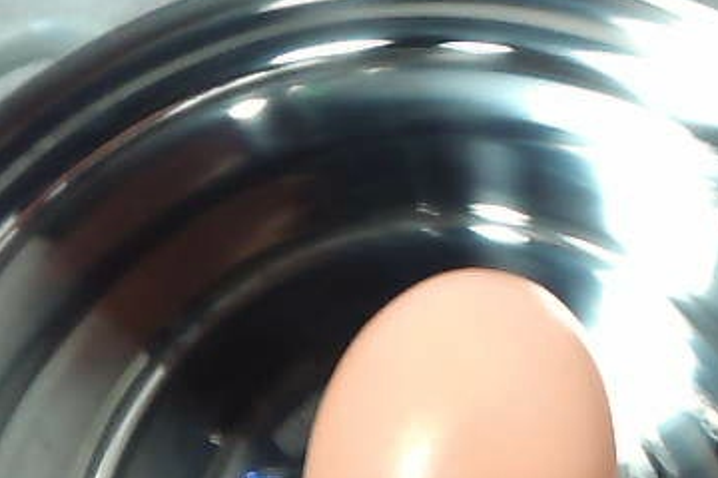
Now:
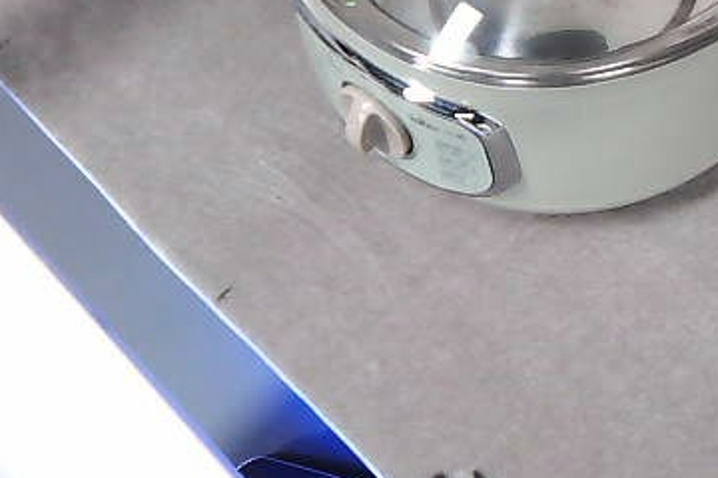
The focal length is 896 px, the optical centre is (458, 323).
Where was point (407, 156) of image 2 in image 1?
out of view
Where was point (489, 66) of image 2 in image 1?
out of view
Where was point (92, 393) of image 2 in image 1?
out of view
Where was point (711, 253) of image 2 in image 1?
out of view
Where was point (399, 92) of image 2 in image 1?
out of view
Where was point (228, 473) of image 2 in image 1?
out of view
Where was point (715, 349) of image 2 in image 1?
out of view
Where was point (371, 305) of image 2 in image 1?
out of view
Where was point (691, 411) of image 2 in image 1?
out of view
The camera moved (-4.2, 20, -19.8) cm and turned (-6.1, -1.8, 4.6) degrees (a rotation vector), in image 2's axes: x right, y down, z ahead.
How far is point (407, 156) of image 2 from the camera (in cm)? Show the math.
Same point in image 1: out of view, so can't triangulate
Depth by eye: about 39.4 cm
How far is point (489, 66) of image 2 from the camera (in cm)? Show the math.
Same point in image 1: out of view, so can't triangulate
Depth by eye: about 33.0 cm
